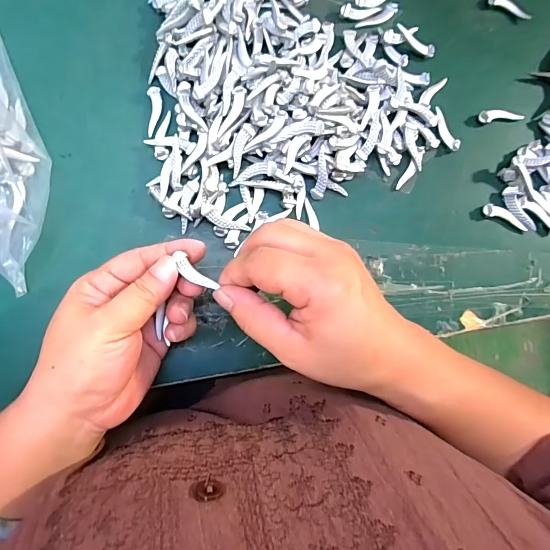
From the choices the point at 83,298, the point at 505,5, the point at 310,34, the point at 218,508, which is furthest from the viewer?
the point at 505,5

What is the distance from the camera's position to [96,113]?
28.8cm

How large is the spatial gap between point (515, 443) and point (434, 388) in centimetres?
6.7

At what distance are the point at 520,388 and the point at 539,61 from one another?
278mm

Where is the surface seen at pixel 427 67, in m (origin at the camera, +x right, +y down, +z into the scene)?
(0.126, -0.173, 0.329)

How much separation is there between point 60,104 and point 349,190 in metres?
0.231

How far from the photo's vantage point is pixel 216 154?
0.280 m

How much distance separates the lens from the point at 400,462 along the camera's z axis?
0.639 feet

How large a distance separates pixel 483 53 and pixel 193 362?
351 millimetres

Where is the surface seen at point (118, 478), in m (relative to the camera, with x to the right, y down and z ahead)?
(-0.076, 0.098, 0.187)

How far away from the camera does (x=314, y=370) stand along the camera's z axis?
8.22 inches

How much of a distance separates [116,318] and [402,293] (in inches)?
8.26

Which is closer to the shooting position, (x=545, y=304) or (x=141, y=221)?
(x=141, y=221)

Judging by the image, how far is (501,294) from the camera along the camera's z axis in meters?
0.323

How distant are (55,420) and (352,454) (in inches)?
5.96

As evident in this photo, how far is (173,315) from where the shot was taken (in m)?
0.231

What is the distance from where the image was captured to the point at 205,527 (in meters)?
0.165

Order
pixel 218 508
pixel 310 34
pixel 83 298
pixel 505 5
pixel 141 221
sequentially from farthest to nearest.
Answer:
pixel 505 5 > pixel 310 34 > pixel 141 221 > pixel 83 298 > pixel 218 508

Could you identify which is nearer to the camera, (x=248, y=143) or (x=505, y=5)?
(x=248, y=143)

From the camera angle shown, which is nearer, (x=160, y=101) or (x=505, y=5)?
(x=160, y=101)

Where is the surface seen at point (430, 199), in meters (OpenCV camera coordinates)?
(0.123, -0.061, 0.320)

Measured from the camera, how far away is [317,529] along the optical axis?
0.550ft

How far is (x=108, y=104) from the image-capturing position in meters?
0.290
